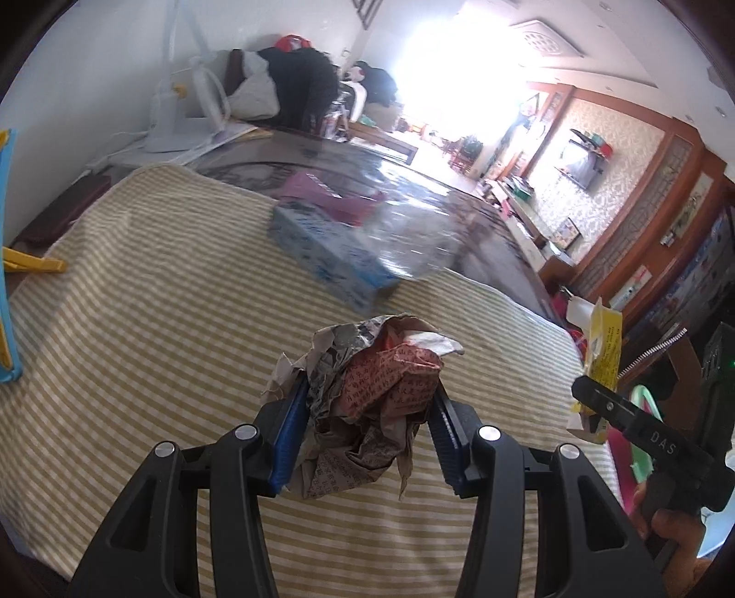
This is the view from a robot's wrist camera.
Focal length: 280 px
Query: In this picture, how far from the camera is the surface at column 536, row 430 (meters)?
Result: 0.24m
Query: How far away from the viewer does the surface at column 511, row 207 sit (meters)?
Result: 3.24m
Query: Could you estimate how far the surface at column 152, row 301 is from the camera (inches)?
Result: 7in
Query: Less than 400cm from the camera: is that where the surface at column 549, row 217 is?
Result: yes
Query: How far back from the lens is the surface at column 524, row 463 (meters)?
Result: 0.06m
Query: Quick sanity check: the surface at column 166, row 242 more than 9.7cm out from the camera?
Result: yes
